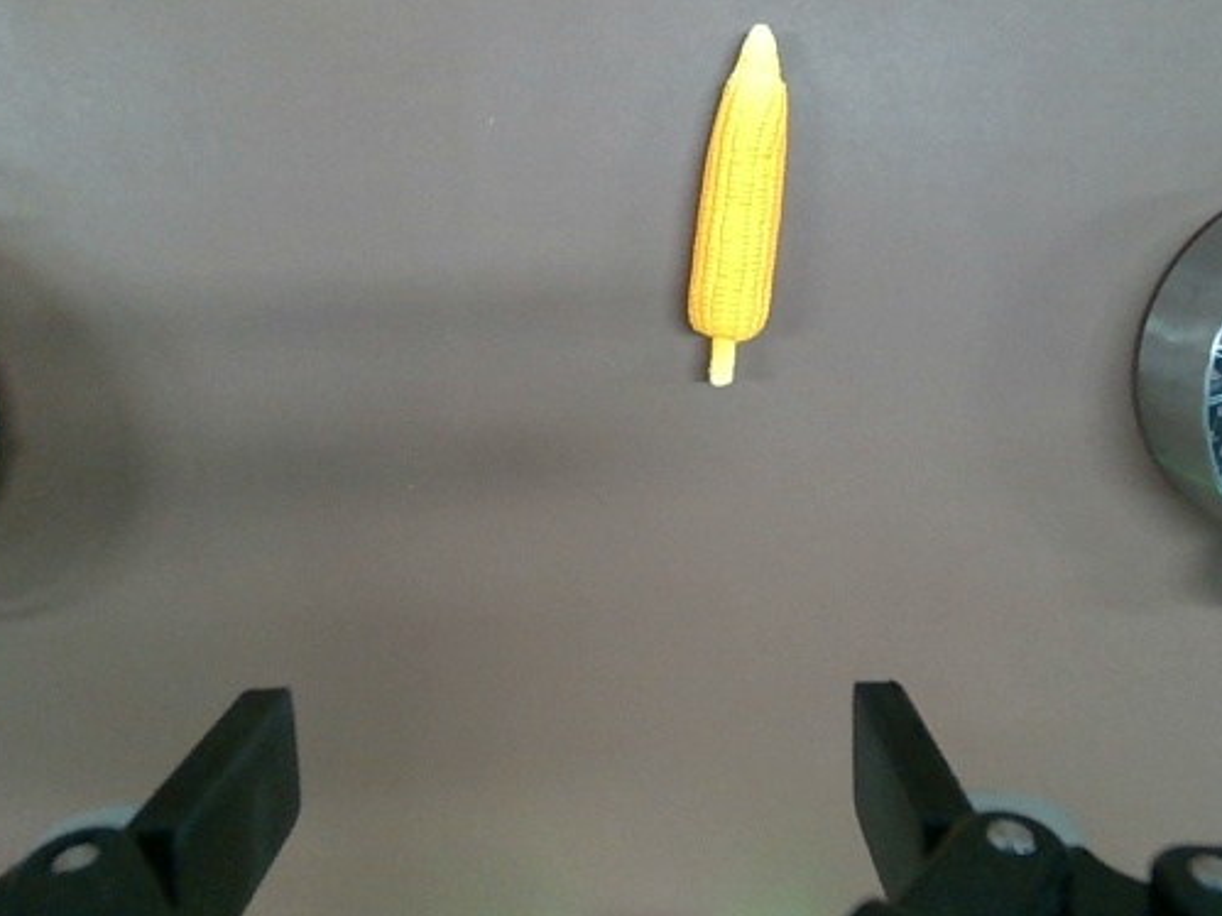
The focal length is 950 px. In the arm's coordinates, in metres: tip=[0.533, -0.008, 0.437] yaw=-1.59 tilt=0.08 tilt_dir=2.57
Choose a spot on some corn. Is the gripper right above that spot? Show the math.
Corn: pixel (745, 157)
Going straight down, the gripper lands at: (647, 314)
Error right in the image ≈ 0.058 m
Error up in the image ≈ 0.096 m
Image right, in the arm's axes = (cos(yaw), sin(yaw)) = (cos(-1.59), sin(-1.59)) = (-0.019, -1.000)
Image up, in the arm's axes = (-sin(yaw), cos(yaw)) = (1.000, -0.019)
Move = error right * image right + error up * image up = 0.058 * (-0.019, -1.000) + 0.096 * (1.000, -0.019) = (0.095, -0.060) m
New position = tip + move = (0.533, -0.008) + (0.095, -0.060) = (0.628, -0.068) m
Length of the move = sqrt(0.095^2 + (-0.060)^2) = 0.112 m
Lined up (within 0.02 m)? 0.112 >= 0.02, so no
